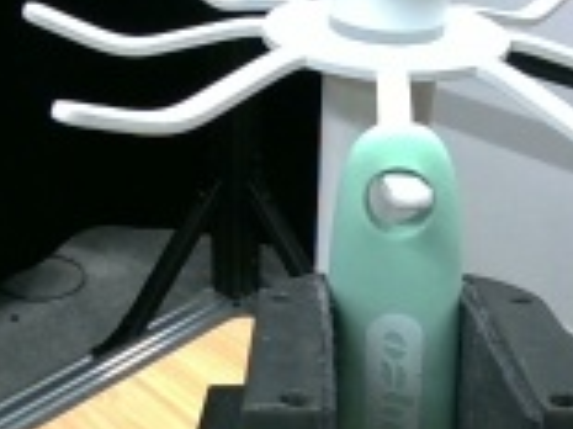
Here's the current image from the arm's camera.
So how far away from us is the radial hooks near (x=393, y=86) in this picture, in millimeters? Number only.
93

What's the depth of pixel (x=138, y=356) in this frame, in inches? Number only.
66.4

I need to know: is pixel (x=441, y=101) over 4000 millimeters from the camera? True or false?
false

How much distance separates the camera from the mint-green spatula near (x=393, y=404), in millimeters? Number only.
104

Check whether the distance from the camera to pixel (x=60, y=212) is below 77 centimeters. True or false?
false

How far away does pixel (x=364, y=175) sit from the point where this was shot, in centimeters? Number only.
9.3

